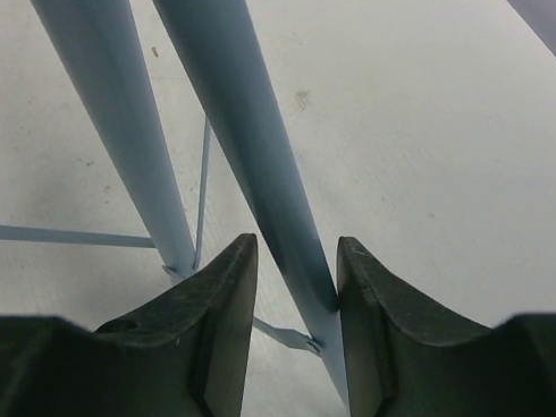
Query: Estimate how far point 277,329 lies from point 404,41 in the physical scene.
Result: The straight-line distance between point 404,41 and point 277,329 is 28.2 cm.
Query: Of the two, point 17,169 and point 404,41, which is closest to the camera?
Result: Of point 17,169 and point 404,41, the camera is closer to point 17,169.
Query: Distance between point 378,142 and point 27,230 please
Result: Between point 378,142 and point 27,230, the distance is 26.1 cm.
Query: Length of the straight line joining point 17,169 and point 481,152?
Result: Between point 17,169 and point 481,152, the distance is 35.5 cm.
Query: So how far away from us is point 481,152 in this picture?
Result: The depth of point 481,152 is 35.9 cm.
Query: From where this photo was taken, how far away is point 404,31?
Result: Point 404,31 sits 40.6 cm from the camera.
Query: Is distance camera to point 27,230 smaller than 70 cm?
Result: yep
